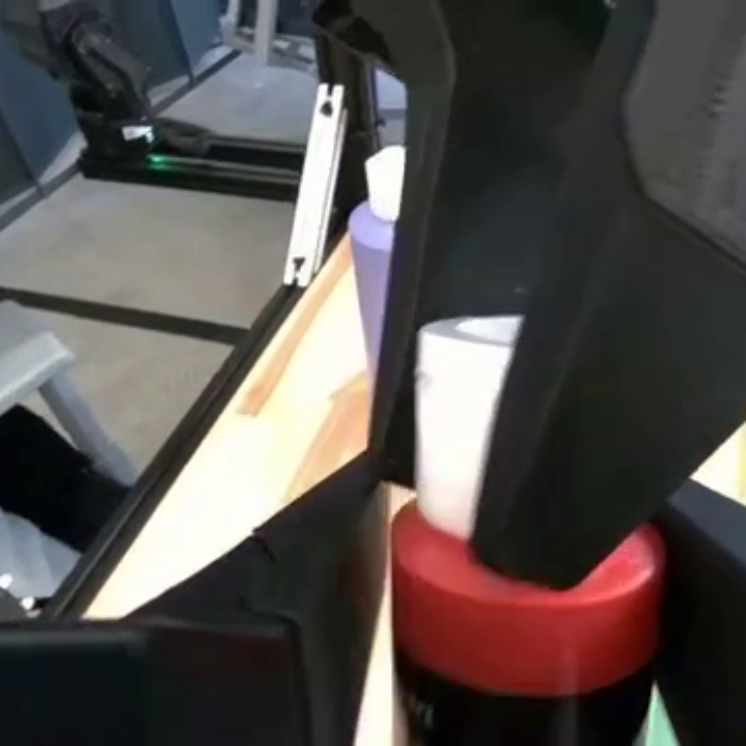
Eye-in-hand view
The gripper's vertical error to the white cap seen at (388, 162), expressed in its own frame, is 3.6 cm up.
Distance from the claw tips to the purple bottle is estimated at 21.7 cm.
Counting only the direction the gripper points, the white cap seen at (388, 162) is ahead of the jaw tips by 20.8 cm.
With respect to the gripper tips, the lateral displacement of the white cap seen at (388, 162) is 3.6 cm left.
